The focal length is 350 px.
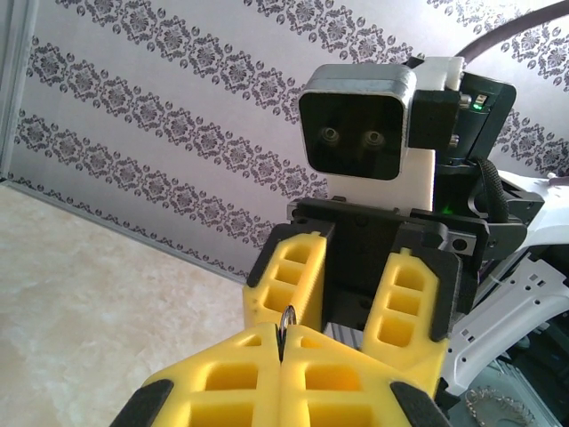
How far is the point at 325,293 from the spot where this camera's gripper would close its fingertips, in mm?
84

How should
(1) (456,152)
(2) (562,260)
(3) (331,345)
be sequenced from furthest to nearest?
(2) (562,260)
(1) (456,152)
(3) (331,345)

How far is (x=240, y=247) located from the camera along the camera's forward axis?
0.750 m

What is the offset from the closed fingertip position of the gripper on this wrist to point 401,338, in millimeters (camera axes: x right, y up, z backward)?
(42, -8, -28)

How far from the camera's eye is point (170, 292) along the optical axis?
571 mm

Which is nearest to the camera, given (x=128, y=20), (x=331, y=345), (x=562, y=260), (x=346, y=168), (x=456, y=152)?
(x=331, y=345)

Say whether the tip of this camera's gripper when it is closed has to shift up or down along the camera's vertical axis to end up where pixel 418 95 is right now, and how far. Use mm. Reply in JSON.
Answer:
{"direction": "up", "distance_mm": 79}

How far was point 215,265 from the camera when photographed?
0.768m

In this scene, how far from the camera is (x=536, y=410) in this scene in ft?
2.496

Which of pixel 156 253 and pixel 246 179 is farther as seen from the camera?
pixel 246 179

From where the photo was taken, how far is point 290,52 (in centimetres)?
59.1

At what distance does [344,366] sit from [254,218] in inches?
25.73

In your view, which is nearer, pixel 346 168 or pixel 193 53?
pixel 346 168

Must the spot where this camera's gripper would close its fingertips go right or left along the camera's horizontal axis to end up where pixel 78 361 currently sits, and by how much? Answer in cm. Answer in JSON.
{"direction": "left", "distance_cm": 23.4}

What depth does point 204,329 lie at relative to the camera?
21.12 inches

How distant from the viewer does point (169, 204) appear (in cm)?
71.0

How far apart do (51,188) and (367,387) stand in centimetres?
79.6

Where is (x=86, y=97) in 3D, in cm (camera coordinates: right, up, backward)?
(-34.6, 21.4, -62.4)

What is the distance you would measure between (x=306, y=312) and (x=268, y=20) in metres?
0.563

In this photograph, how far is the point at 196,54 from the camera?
1.946ft

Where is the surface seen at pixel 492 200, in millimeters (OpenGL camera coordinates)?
(135, 10, -218)

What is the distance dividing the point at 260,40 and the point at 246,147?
18.4cm

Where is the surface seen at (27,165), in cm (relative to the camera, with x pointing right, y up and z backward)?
(-49.3, 9.9, -67.8)

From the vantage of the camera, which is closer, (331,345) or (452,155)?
(331,345)

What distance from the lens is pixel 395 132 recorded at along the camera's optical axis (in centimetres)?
13.8

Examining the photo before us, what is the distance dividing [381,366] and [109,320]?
0.485m

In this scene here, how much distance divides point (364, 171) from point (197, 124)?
0.540 m
